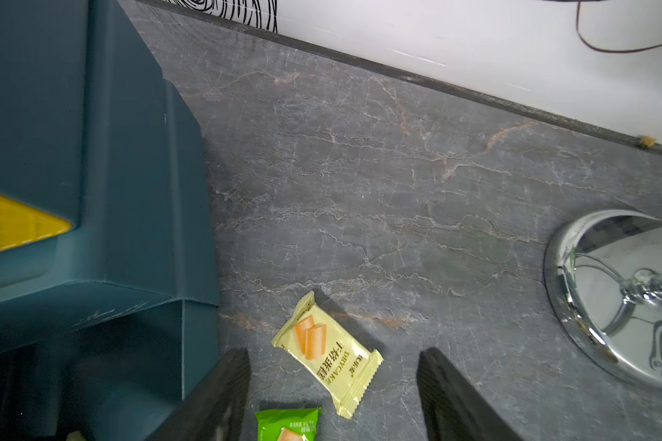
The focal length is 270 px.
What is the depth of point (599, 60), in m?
0.29
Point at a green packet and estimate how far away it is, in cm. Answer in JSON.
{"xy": [286, 426], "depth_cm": 20.7}
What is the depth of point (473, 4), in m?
0.30
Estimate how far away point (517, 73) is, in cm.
33.1
